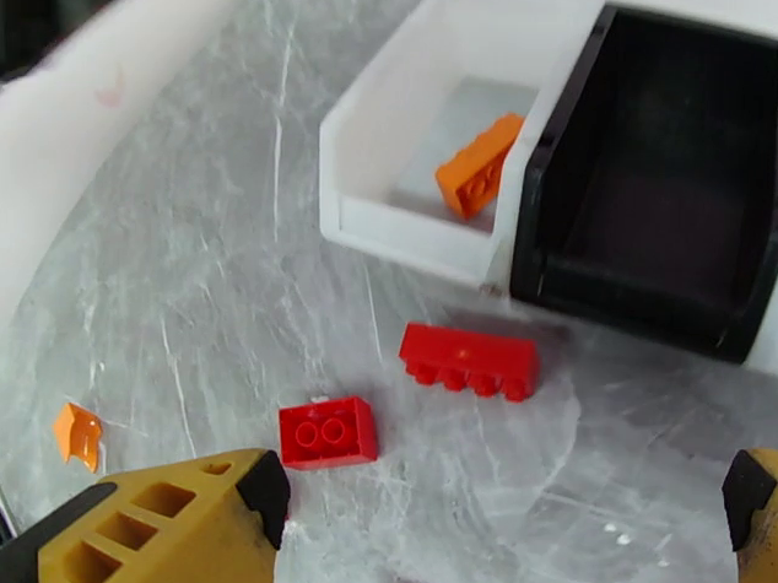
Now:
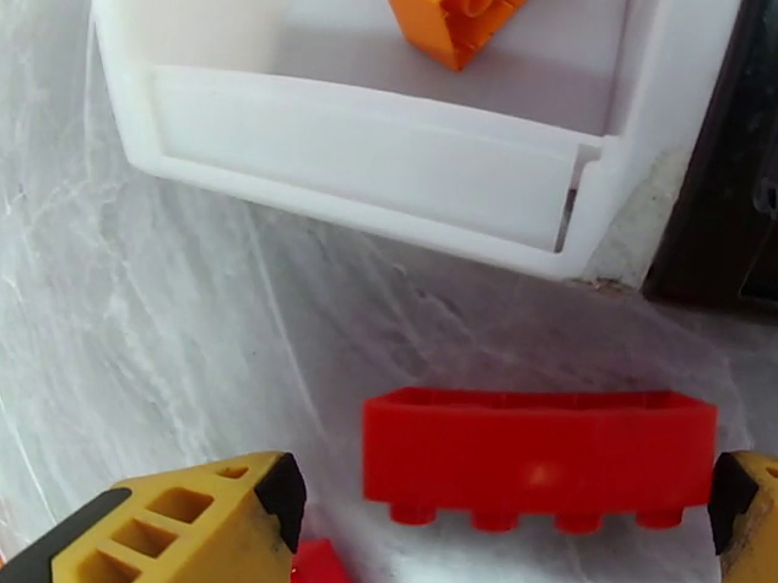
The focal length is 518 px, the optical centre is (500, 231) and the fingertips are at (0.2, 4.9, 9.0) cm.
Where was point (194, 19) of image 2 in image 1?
[358, 177]
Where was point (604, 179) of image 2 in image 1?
[487, 249]
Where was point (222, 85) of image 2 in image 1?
[372, 205]
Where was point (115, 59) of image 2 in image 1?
[327, 188]
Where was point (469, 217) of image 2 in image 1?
[449, 261]
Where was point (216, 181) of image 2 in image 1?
[361, 243]
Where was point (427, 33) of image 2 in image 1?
[452, 202]
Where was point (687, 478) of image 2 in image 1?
[520, 365]
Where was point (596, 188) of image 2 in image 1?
[484, 253]
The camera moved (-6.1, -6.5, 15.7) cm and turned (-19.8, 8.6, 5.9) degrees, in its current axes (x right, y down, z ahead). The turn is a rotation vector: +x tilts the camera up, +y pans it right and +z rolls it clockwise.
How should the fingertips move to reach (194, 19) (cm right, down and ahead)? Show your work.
Match in image 1: (358, 177)
Lens distortion: too large to triangulate
Estimated depth ≈ 9.8 cm
Right of the camera ≈ -7.4 cm
Down from the camera ≈ -5.1 cm
Offset = (right, down, depth) - fingertips = (-7.4, -5.1, 9.8) - (0.2, 4.9, 9.0) = (-7.6, -10.0, 0.8) cm
Between the fingers? no
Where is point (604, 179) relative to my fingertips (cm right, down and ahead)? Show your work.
Match in image 1: (487, 249)
Lens distortion: small
Corrected for the turn = (487, 249) rotated by (19.8, -8.6, -5.9) degrees = (397, 69)
Parallax in x = 397 - 604 = -207 px
Pixels from centre = 397 - 500 = -103 px
Depth = (focal length · move right - pixels from centre · move ahead) / parallax = (518 · (-6.1) - (-103) · 15.7) / (-207) = (-3159.8 - (-1617.1)) / (-207) = -1542.7 / (-207) = 7.5 cm
Right of the camera = (x - centre x) · depth / focal length = (604 - 500) · 7.5 / 518 = 1.5 cm
Down from the camera = (y - centre y) · depth / focal length = (179 - 231) · 7.5 / 518 = -0.8 cm
Offset = (right, down, depth) - fingertips = (1.5, -0.8, 7.5) - (0.2, 4.9, 9.0) = (1.3, -5.7, -1.5) cm
Between the fingers? no
